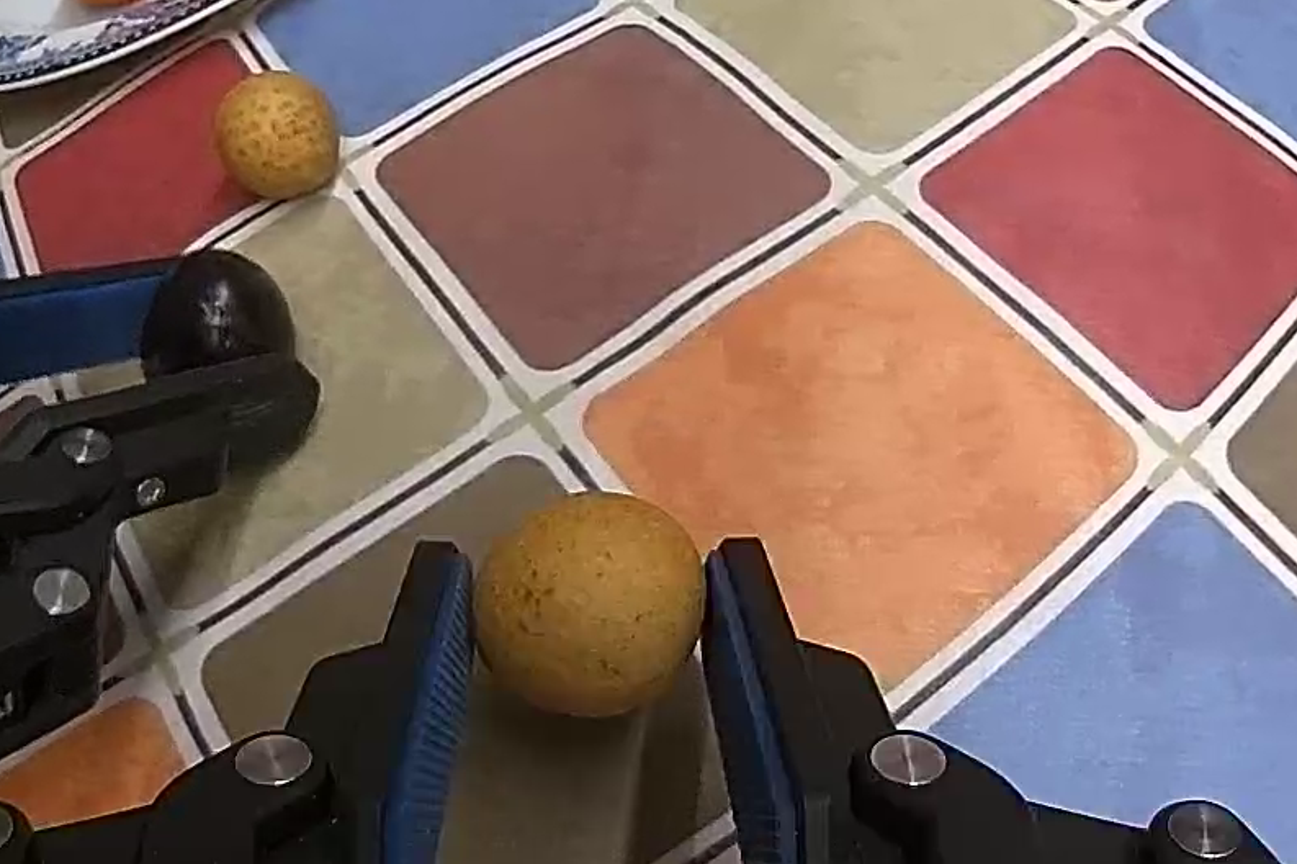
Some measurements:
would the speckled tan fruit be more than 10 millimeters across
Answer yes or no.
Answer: Yes.
